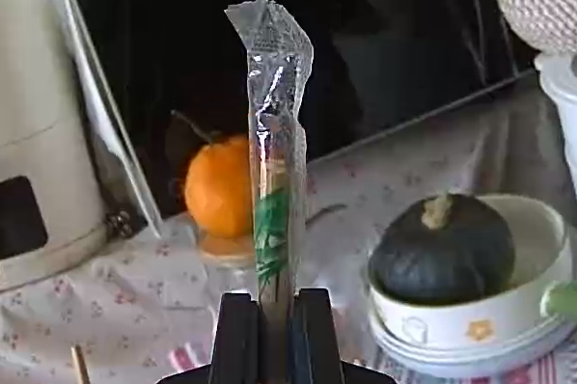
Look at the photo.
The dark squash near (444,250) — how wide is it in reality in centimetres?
Approximately 10 cm.

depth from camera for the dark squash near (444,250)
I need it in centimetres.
The camera is 48 cm from the dark squash near (444,250).

